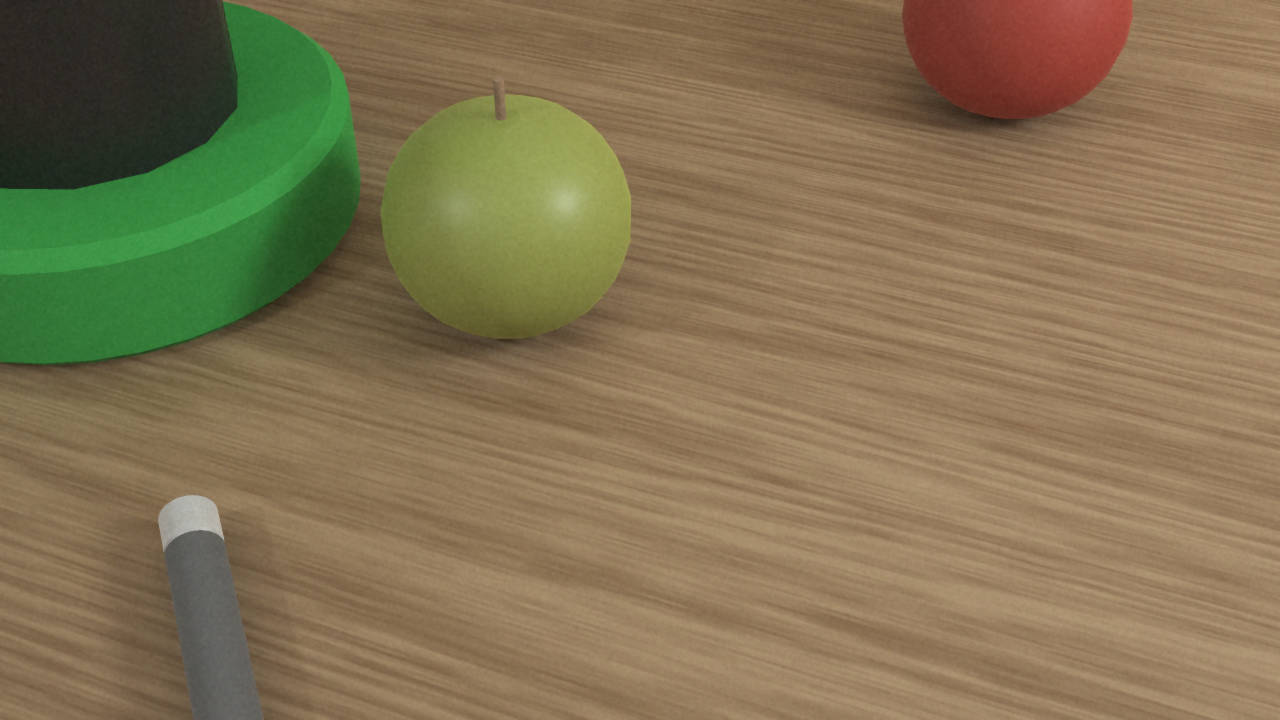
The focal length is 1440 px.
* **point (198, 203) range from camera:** 34 centimeters
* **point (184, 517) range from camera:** 30 centimeters
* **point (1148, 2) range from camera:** 50 centimeters
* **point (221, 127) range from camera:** 37 centimeters
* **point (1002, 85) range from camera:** 41 centimeters
